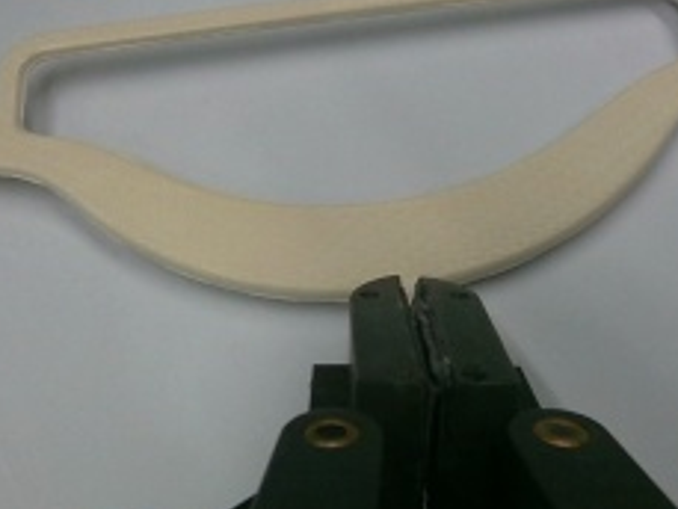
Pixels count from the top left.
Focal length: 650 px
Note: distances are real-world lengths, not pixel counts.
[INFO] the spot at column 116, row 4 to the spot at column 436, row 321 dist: 12.2 cm.
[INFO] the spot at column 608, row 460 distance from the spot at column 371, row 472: 2.4 cm.
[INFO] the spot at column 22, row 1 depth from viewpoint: 16.2 cm.
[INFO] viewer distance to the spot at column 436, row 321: 8.3 cm.
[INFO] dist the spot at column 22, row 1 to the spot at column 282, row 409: 12.4 cm.
